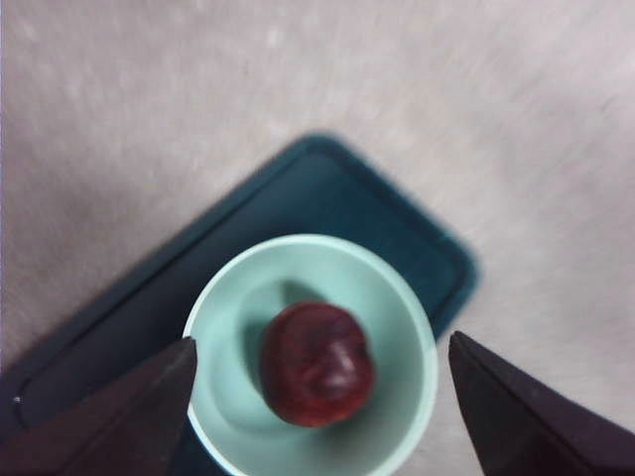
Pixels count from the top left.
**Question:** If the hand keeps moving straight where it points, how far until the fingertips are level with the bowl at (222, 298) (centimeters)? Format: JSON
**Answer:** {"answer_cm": 10.5}

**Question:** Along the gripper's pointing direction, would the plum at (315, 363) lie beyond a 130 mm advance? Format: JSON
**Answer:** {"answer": false}

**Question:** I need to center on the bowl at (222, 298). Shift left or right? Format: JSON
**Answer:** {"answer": "left"}

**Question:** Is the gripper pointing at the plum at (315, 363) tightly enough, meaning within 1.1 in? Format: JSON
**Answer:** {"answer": false}

